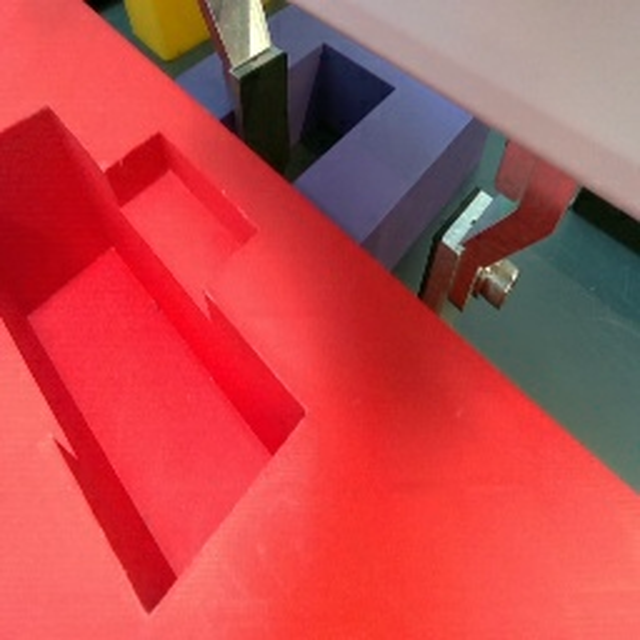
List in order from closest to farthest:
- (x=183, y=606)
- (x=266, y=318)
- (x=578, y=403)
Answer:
(x=183, y=606) → (x=266, y=318) → (x=578, y=403)

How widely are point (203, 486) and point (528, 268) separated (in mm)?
136

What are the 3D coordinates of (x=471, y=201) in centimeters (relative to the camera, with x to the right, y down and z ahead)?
(4.1, -2.4, 10.1)

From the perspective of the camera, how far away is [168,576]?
0.092m

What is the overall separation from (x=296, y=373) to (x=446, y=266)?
0.049 meters

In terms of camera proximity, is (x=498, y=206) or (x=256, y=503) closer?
(x=256, y=503)

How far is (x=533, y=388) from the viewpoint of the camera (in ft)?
0.435

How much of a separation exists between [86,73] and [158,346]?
67mm

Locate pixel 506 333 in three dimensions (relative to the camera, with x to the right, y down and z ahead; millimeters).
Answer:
(71, 3, 142)

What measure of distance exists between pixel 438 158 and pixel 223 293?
9.4cm

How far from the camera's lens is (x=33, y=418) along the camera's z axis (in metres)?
0.081

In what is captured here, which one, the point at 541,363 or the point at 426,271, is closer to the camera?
the point at 426,271

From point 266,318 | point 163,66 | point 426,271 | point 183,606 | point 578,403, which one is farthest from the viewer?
point 163,66

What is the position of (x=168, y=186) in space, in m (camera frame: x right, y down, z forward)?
(-0.041, -0.029, 0.111)

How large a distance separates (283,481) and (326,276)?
0.112ft

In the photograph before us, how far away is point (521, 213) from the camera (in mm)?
84

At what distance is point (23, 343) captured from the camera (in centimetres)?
10.0

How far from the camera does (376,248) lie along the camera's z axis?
0.132 m

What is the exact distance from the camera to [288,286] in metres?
0.084

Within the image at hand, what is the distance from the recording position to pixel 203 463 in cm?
11.3

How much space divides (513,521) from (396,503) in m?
0.019

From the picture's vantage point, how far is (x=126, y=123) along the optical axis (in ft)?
0.353
